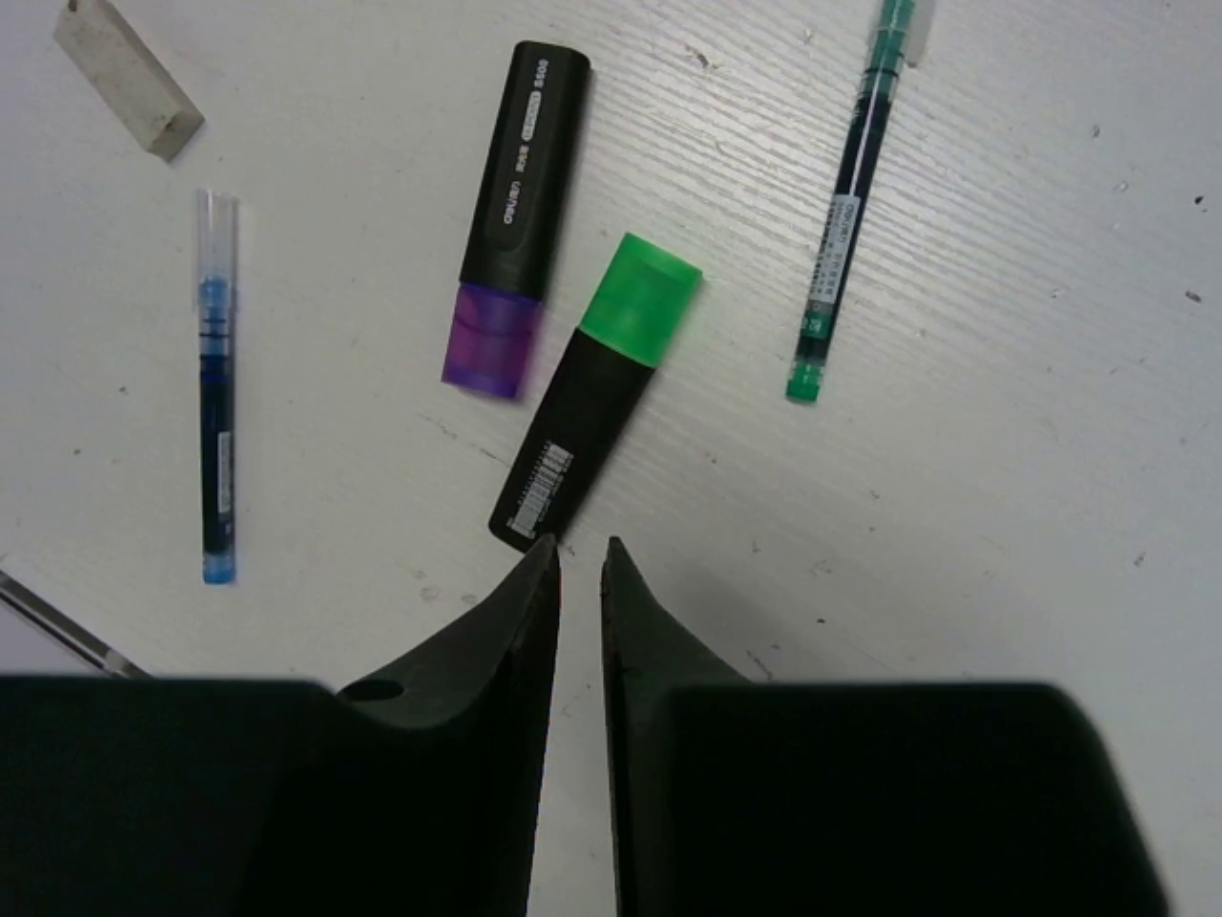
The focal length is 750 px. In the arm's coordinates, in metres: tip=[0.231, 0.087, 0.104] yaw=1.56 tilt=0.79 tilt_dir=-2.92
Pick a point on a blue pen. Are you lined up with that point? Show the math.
Blue pen: pixel (214, 209)
Spot straight below the gripper: (658, 485)
Offset right in the image ~ -0.158 m
Offset up in the image ~ 0.091 m
Image right, in the arm's axes = (cos(yaw), sin(yaw)) = (cos(1.56), sin(1.56)) = (0.011, 1.000)
Image up, in the arm's axes = (-sin(yaw), cos(yaw)) = (-1.000, 0.011)
Move = offset right * image right + offset up * image up = -0.158 * (0.011, 1.000) + 0.091 * (-1.000, 0.011) = (-0.093, -0.157) m
New position = tip + move = (0.231, 0.087) + (-0.093, -0.157) = (0.138, -0.070) m
Length of the move = sqrt((-0.093)**2 + (-0.157)**2) = 0.182 m
Lined up (within 0.02 m)? 0.182 >= 0.02, so no
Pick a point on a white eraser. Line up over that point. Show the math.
White eraser: pixel (96, 37)
Spot straight below the gripper: (658, 485)
Offset right in the image ~ -0.193 m
Offset up in the image ~ 0.147 m
Image right, in the arm's axes = (cos(yaw), sin(yaw)) = (cos(1.56), sin(1.56)) = (0.011, 1.000)
Image up, in the arm's axes = (-sin(yaw), cos(yaw)) = (-1.000, 0.011)
Move = offset right * image right + offset up * image up = -0.193 * (0.011, 1.000) + 0.147 * (-1.000, 0.011) = (-0.149, -0.191) m
New position = tip + move = (0.231, 0.087) + (-0.149, -0.191) = (0.082, -0.104) m
Length of the move = sqrt((-0.149)**2 + (-0.191)**2) = 0.242 m
Already lined up (within 0.02 m)? 0.242 >= 0.02, so no
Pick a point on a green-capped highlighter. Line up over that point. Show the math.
Green-capped highlighter: pixel (621, 339)
Spot straight below the gripper: (658, 485)
Offset right in the image ~ -0.009 m
Offset up in the image ~ 0.046 m
Image right, in the arm's axes = (cos(yaw), sin(yaw)) = (cos(1.56), sin(1.56)) = (0.011, 1.000)
Image up, in the arm's axes = (-sin(yaw), cos(yaw)) = (-1.000, 0.011)
Move = offset right * image right + offset up * image up = -0.009 * (0.011, 1.000) + 0.046 * (-1.000, 0.011) = (-0.046, -0.008) m
New position = tip + move = (0.231, 0.087) + (-0.046, -0.008) = (0.185, 0.079) m
Length of the move = sqrt((-0.046)**2 + (-0.008)**2) = 0.047 m
Already lined up (within 0.02 m)? 0.047 >= 0.02, so no
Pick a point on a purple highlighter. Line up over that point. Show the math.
Purple highlighter: pixel (520, 209)
Spot straight below the gripper: (658, 485)
Offset right in the image ~ -0.041 m
Offset up in the image ~ 0.085 m
Image right, in the arm's axes = (cos(yaw), sin(yaw)) = (cos(1.56), sin(1.56)) = (0.011, 1.000)
Image up, in the arm's axes = (-sin(yaw), cos(yaw)) = (-1.000, 0.011)
Move = offset right * image right + offset up * image up = -0.041 * (0.011, 1.000) + 0.085 * (-1.000, 0.011) = (-0.085, -0.040) m
New position = tip + move = (0.231, 0.087) + (-0.085, -0.040) = (0.146, 0.047) m
Length of the move = sqrt((-0.085)**2 + (-0.040)**2) = 0.094 m
Already lined up (within 0.02 m)? 0.094 >= 0.02, so no
